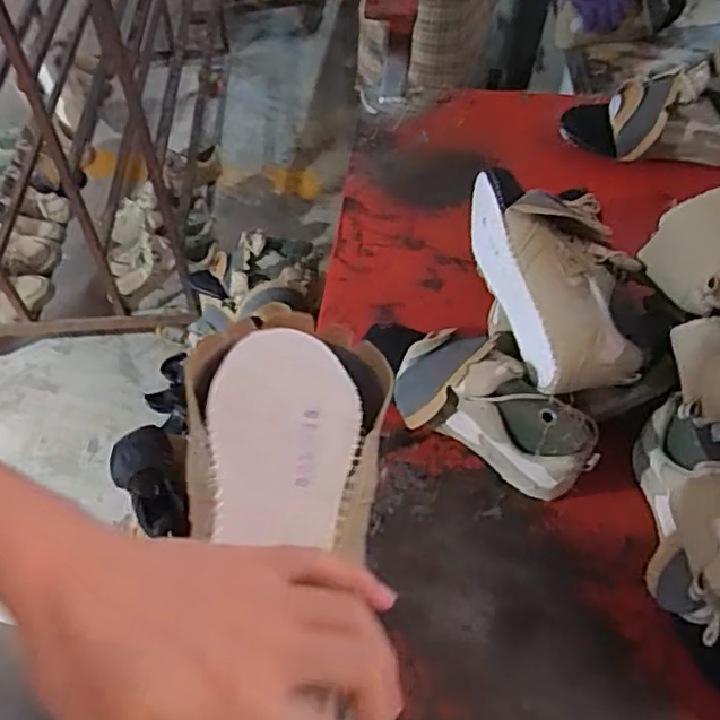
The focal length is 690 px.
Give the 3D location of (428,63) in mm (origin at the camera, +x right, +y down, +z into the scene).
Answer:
(155, -673, 1557)

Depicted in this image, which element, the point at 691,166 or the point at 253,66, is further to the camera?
the point at 253,66

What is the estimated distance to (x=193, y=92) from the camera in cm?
246.3

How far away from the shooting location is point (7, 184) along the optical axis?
5.704ft

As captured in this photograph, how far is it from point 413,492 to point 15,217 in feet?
4.682

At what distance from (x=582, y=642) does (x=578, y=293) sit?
326mm

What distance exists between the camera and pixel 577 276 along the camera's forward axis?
67.6cm

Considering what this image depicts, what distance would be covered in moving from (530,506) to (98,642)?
22.18 inches

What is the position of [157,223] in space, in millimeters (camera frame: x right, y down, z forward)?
(-496, -335, 1638)

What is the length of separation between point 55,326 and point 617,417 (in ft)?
4.349

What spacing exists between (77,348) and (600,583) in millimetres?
1450

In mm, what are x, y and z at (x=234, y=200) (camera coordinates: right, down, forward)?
(-381, -483, 2042)

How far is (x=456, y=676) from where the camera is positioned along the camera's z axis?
0.636 metres

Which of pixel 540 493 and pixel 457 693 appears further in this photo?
pixel 540 493

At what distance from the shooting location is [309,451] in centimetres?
36.7

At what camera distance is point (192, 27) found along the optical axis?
92.02 inches

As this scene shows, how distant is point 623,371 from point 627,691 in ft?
0.935

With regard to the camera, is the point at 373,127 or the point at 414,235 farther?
the point at 373,127

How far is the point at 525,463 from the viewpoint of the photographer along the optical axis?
685mm

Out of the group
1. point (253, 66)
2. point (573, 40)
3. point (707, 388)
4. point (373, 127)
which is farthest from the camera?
point (253, 66)

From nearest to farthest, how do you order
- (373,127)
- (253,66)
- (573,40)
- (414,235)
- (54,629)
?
(54,629) < (414,235) < (373,127) < (573,40) < (253,66)

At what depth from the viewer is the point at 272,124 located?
92.22 inches

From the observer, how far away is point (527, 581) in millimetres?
693
